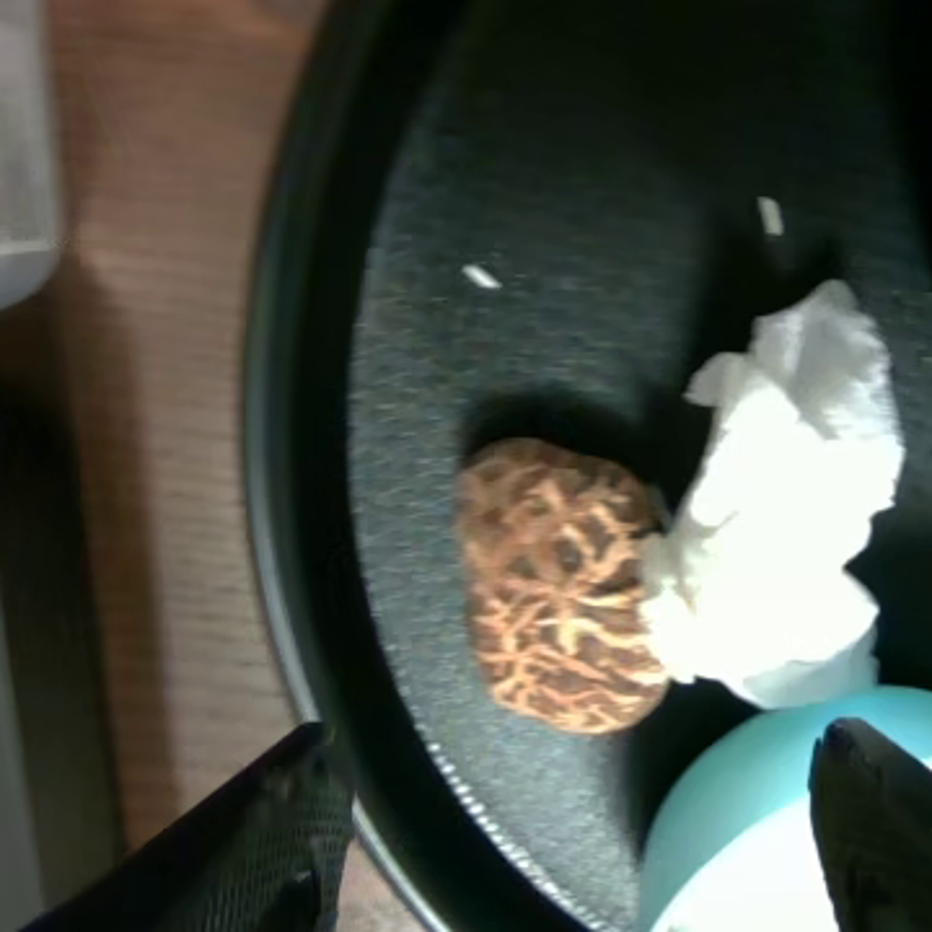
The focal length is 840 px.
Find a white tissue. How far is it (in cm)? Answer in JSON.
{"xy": [759, 612], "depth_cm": 14.6}
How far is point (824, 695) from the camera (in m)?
0.166
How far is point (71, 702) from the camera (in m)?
0.166
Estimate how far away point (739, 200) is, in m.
0.160
